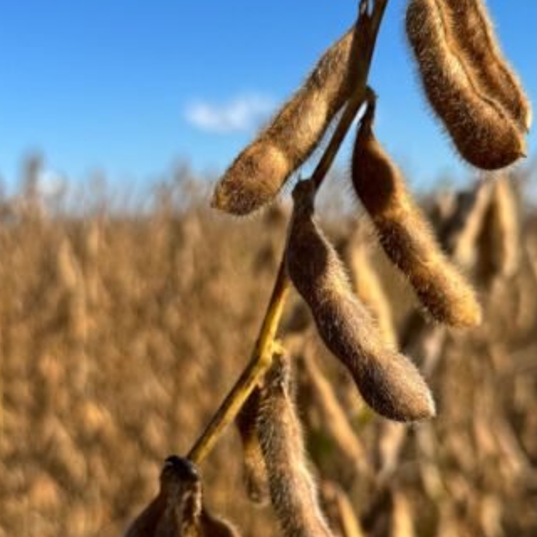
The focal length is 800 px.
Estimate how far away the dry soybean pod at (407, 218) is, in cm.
14.8
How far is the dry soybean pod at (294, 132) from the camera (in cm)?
13.6
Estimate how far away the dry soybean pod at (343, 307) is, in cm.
13.7
